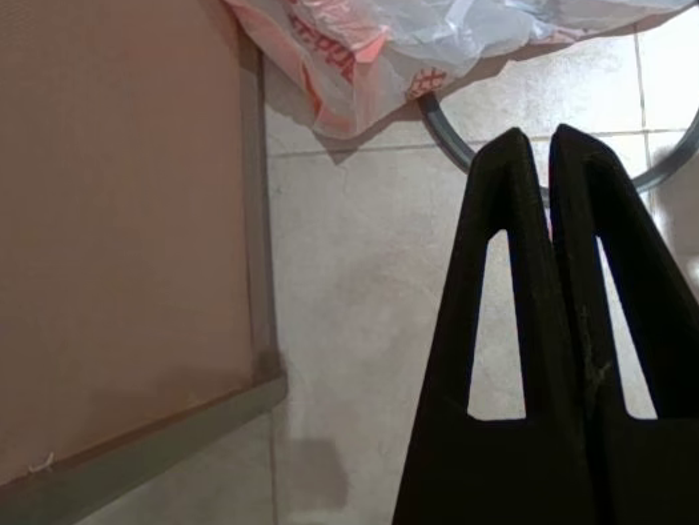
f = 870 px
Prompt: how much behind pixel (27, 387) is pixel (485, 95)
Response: 12.9 in

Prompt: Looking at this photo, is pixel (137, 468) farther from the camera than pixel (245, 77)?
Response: No

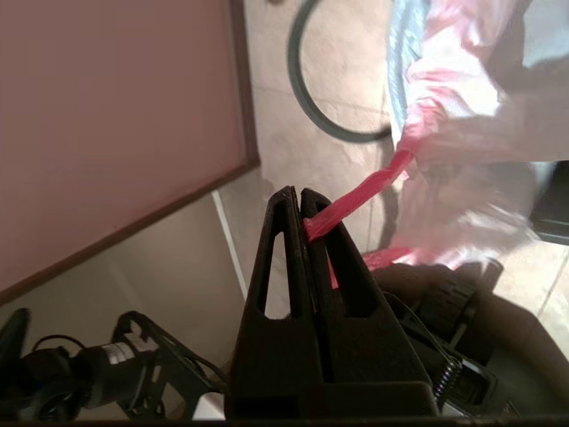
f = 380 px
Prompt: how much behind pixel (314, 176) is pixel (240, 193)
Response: 8.2 in

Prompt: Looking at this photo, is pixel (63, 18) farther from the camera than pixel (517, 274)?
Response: No

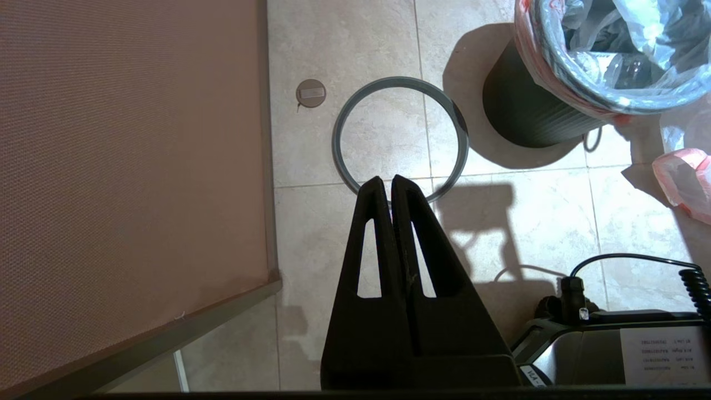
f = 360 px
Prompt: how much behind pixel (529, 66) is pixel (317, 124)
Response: 10.1 in

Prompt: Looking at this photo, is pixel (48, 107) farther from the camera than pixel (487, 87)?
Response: No

